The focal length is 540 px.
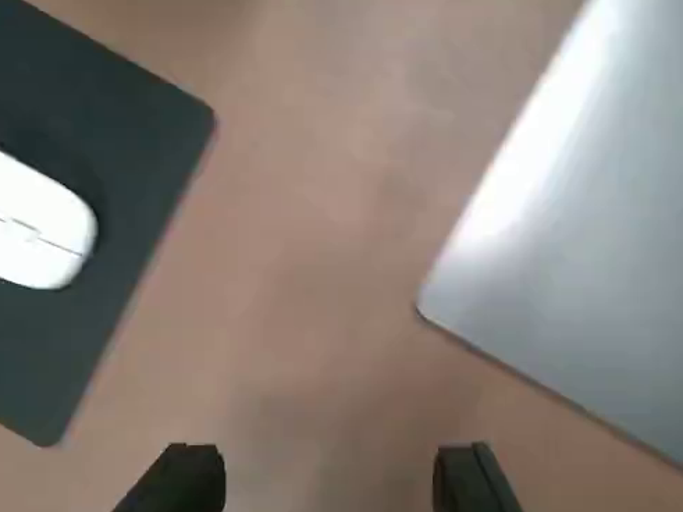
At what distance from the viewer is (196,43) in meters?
0.267

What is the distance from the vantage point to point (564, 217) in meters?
0.253

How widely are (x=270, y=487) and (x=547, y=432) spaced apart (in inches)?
5.71

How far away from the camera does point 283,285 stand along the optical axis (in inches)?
10.59

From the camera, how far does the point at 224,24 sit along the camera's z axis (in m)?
0.265

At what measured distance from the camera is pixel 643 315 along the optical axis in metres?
0.251

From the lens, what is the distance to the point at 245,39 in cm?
26.4

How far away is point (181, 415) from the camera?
278 mm

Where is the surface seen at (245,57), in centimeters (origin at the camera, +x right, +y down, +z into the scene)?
(-4.6, -9.4, 26.5)

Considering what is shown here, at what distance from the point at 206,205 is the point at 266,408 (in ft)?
0.350

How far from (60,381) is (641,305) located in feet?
0.974

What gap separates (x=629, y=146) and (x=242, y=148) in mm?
183

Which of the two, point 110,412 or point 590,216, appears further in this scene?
point 110,412

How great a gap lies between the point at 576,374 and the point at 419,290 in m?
0.088

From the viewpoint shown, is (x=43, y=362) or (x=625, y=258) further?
(x=43, y=362)

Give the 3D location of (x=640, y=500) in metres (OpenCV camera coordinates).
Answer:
(0.151, 0.123, 0.257)

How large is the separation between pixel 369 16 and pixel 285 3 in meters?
0.040

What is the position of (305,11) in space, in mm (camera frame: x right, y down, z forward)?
(-17, -115, 261)

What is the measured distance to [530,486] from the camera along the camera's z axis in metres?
0.262

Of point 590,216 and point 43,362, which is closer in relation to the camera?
point 590,216

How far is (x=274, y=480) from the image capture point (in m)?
0.275
